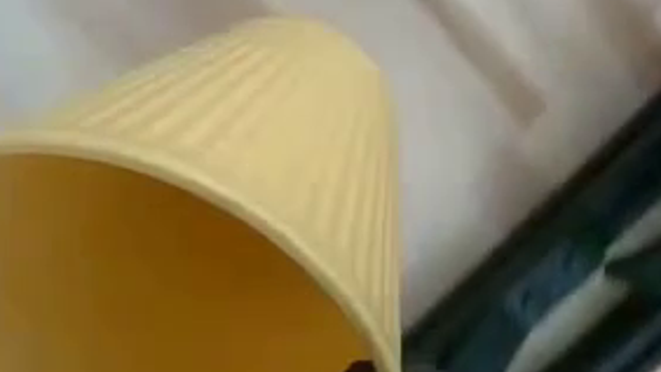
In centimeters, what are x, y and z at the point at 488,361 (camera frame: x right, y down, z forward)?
(5.2, 5.8, 24.7)

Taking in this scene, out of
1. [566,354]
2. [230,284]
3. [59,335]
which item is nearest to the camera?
[59,335]

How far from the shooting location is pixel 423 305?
27.4cm

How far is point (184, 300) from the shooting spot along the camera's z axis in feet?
0.538

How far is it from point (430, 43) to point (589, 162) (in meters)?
0.072

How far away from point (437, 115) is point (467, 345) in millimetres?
76

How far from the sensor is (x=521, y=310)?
250mm

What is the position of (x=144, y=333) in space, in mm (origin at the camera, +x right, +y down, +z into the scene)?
(-38, 30, 153)

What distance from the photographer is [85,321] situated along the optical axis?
0.145m

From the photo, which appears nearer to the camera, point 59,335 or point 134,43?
point 59,335

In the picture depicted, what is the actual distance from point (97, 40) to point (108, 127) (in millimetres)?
151

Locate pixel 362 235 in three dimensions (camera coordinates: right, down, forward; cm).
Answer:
(0.4, 0.7, 10.9)

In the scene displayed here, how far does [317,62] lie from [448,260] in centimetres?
11.9

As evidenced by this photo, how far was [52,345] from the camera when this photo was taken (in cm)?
13.7

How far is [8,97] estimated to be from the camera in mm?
234

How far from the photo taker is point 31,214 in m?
0.133

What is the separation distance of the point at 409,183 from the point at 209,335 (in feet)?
0.384

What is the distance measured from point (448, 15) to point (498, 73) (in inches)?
1.00

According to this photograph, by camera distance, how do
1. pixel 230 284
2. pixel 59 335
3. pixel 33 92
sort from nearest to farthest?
pixel 59 335, pixel 230 284, pixel 33 92

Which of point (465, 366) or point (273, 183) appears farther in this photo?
point (465, 366)

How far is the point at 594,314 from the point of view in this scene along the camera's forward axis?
0.276 m

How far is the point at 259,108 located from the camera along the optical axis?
122mm

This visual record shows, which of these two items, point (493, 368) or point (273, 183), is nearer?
point (273, 183)
